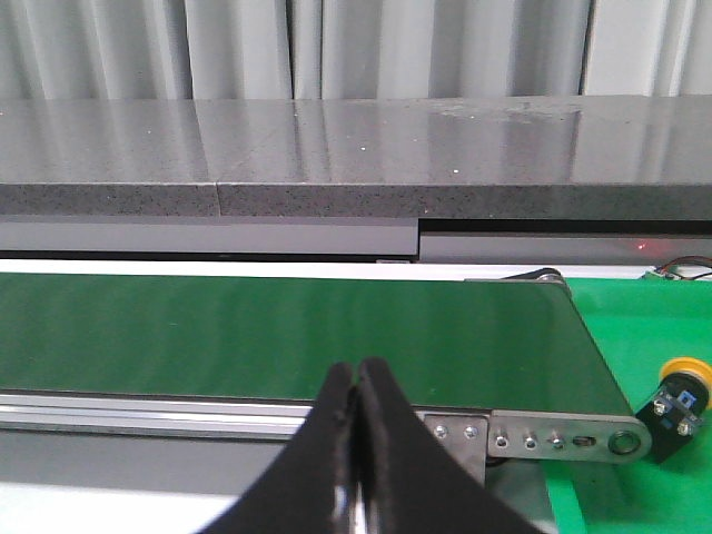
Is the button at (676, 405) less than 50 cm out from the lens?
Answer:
Yes
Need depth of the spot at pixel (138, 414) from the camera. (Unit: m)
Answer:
0.321 m
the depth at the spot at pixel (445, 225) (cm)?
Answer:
62.8 cm
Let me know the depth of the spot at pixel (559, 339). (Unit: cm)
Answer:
35.6 cm
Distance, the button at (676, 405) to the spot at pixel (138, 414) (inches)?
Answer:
12.8 in
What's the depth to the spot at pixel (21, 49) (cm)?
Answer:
123.1 cm
